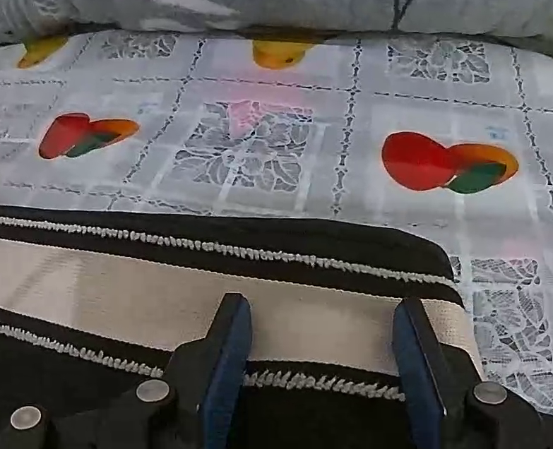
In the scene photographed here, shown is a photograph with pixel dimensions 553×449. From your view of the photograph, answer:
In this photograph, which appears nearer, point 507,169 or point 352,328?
point 352,328

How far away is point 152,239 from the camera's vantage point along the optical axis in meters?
0.15

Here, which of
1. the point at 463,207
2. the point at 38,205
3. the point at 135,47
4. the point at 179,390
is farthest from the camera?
the point at 135,47

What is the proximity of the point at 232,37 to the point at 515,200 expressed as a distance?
237 millimetres

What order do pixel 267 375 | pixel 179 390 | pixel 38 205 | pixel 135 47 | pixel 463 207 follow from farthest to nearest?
pixel 135 47
pixel 38 205
pixel 463 207
pixel 267 375
pixel 179 390

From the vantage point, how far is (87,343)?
0.14 metres

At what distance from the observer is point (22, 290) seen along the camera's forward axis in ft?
0.49

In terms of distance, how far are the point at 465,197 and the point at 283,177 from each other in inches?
3.86

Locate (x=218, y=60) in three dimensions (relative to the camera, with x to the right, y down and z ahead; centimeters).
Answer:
(-4.5, -12.1, 30.8)

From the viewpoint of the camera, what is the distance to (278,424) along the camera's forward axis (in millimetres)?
111

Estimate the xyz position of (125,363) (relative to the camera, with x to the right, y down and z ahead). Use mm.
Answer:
(-49, 44, 129)

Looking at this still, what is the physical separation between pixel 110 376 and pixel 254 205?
0.12 metres

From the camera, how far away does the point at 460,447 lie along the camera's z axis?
0.07 metres

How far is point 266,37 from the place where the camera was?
1.026 ft

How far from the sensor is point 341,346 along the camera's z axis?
12.1 centimetres

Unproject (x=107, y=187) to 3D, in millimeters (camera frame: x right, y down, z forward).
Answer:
(-98, -20, 239)

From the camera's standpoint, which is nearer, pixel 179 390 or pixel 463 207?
pixel 179 390

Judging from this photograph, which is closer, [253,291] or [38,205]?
[253,291]

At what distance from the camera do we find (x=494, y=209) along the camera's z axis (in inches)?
7.98

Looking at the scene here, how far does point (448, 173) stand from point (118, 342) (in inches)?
7.34

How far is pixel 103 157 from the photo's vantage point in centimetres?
26.1

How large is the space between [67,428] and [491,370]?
14.0 centimetres

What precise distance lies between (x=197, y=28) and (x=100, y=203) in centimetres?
16.8
